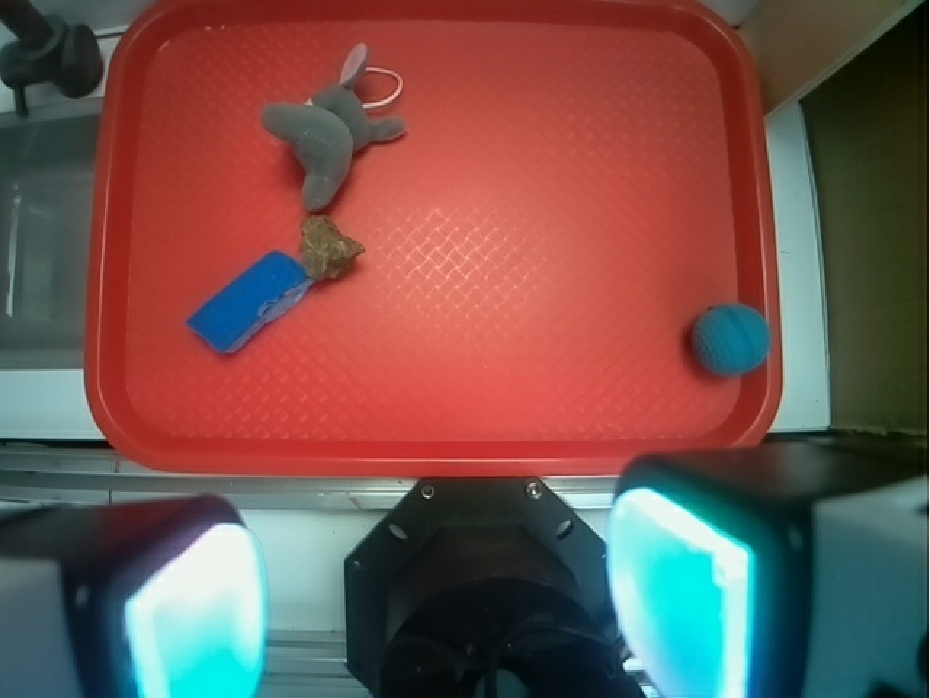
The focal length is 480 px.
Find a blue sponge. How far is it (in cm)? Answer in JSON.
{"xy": [276, 282], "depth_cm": 25.8}
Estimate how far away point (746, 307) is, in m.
0.256
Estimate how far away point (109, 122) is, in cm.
26.7
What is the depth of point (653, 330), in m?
0.282
